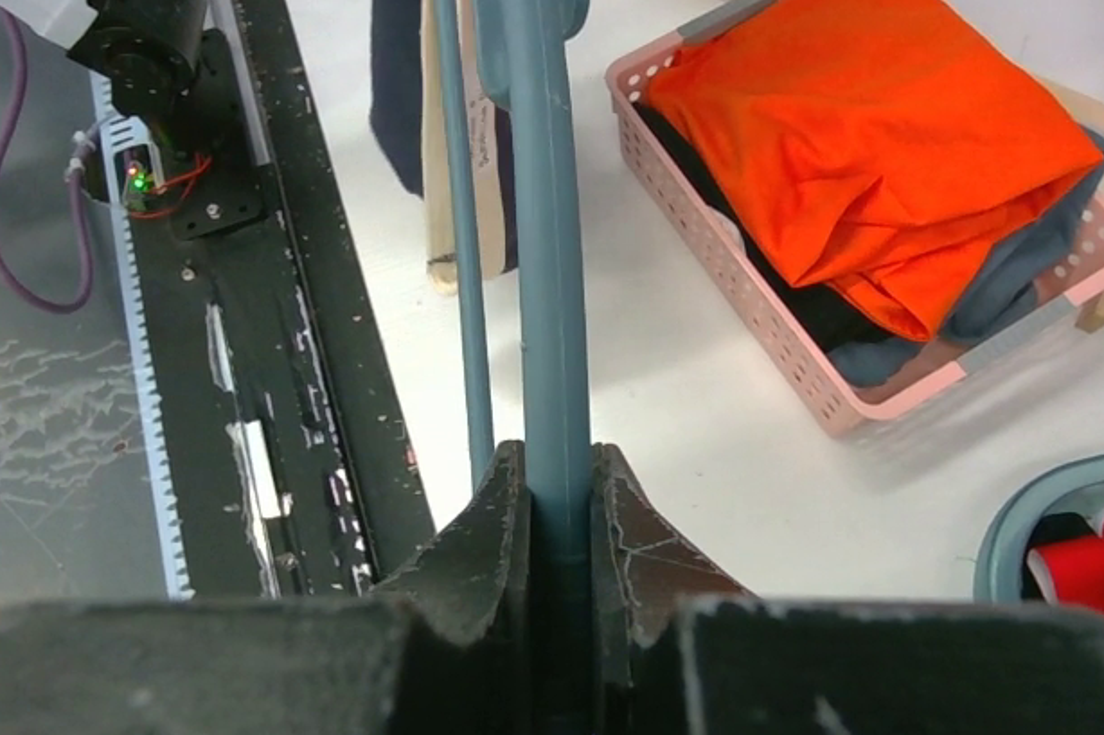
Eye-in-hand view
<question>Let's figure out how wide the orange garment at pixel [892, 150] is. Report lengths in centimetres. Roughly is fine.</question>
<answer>About 22 cm</answer>
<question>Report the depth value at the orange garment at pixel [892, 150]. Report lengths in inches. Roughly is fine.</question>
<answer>About 18 in</answer>
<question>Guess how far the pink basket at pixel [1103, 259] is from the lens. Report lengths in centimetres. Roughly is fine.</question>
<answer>About 47 cm</answer>
